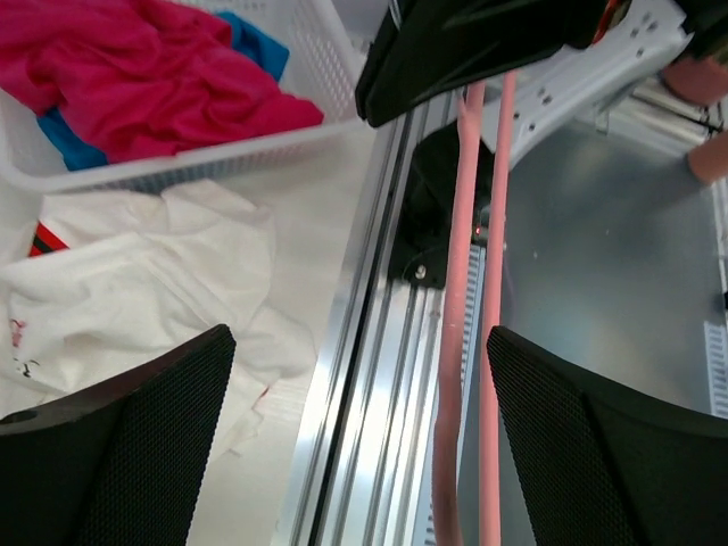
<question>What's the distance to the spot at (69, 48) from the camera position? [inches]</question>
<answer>Approx. 14.3 inches.</answer>
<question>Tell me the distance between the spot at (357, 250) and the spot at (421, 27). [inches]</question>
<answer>Approx. 15.5 inches.</answer>
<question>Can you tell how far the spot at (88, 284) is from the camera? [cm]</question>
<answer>Approx. 30.8 centimetres.</answer>
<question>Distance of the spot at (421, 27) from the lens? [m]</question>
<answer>Approx. 0.136 metres.</answer>
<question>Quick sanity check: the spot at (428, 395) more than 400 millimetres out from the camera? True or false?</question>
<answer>True.</answer>
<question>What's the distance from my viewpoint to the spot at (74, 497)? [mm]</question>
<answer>Approx. 66 millimetres.</answer>
